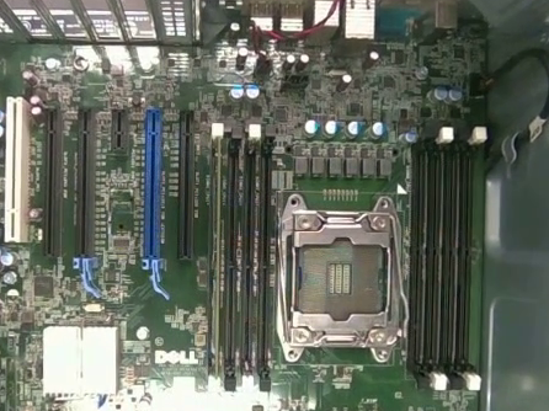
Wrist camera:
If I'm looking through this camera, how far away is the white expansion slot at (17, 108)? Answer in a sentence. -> The estimated depth of the white expansion slot at (17, 108) from the camera is 28.5 cm.
